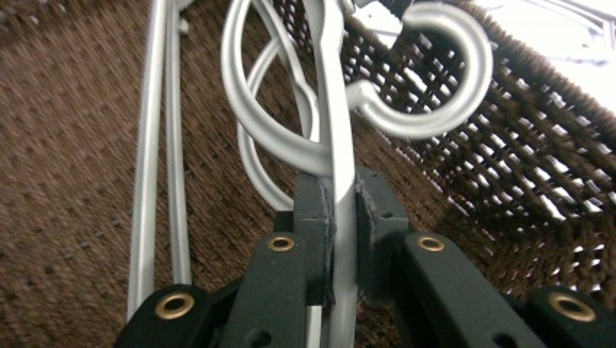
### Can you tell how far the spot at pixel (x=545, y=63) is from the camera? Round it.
around 14 cm

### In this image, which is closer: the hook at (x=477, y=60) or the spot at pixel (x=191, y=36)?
the hook at (x=477, y=60)

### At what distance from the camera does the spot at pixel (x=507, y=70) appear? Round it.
around 15 cm

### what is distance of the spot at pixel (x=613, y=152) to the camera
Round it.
around 14 cm

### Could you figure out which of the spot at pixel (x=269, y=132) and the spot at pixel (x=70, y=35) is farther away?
the spot at pixel (x=70, y=35)

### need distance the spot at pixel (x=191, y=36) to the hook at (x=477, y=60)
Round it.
around 22 cm

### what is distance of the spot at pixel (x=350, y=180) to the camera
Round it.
around 9 cm

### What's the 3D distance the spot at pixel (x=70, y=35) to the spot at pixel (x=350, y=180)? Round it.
around 26 cm

